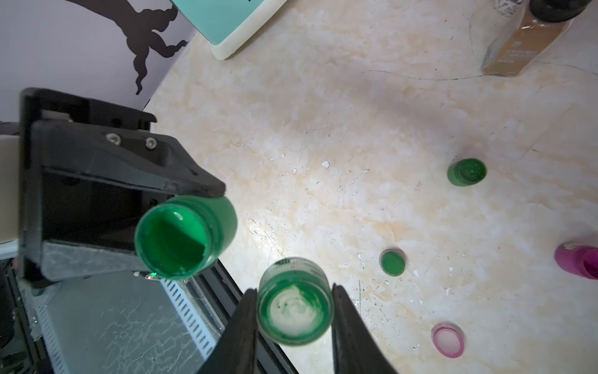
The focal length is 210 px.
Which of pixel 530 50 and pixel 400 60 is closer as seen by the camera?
pixel 530 50

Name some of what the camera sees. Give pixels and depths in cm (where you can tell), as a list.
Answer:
- magenta jar [579,260]
- green lid [295,312]: 8.6 cm
- open green jar [184,237]

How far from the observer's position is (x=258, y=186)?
39.5 centimetres

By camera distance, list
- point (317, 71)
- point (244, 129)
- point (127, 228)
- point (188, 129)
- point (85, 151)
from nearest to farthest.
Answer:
point (85, 151) < point (127, 228) < point (317, 71) < point (244, 129) < point (188, 129)

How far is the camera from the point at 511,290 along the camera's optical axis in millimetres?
262

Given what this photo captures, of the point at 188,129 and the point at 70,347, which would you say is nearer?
the point at 188,129

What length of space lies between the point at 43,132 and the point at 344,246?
33.0 cm

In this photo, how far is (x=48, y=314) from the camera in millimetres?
541

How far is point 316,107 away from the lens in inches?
14.86

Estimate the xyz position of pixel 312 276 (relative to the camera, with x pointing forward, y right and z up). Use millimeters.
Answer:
(86, 9, -37)

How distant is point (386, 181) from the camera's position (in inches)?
12.78

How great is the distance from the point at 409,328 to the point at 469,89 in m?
0.329

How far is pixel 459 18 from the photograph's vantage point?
12.62 inches

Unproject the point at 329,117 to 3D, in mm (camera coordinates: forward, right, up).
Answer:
(367, 67, 101)

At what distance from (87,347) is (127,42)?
66.2 cm

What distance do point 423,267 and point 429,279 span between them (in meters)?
0.015

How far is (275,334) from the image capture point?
8.7 centimetres

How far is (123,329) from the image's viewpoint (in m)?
0.453
